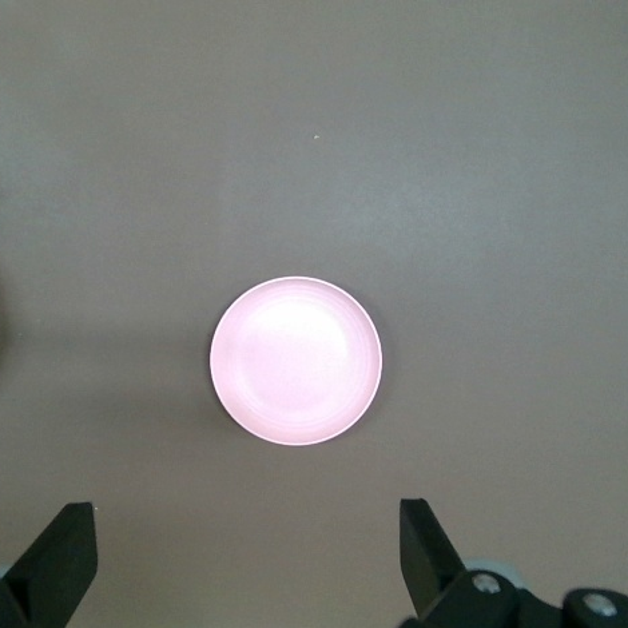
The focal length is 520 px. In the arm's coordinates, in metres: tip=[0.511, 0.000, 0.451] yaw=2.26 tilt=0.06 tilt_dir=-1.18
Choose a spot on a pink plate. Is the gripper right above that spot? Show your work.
Pink plate: at (294, 360)
Where the gripper would land: (292, 336)
Offset right in the image ≈ 0.002 m
Offset up in the image ≈ -0.028 m
Image right, in the arm's axes = (cos(yaw), sin(yaw)) = (cos(2.26), sin(2.26)) = (-0.636, 0.772)
Image up, in the arm's axes = (-sin(yaw), cos(yaw)) = (-0.772, -0.636)
Move = offset right × image right + offset up × image up = 0.002 × (-0.636, 0.772) + (-0.028) × (-0.772, -0.636) = (0.020, 0.019) m
Target = tip + move = (0.511, 0.000) + (0.020, 0.019) = (0.531, 0.019) m
Length of the move = √(0.020² + 0.019²) = 0.028 m
Lined up (within 0.02 m)? 0.028 ≥ 0.02, so no
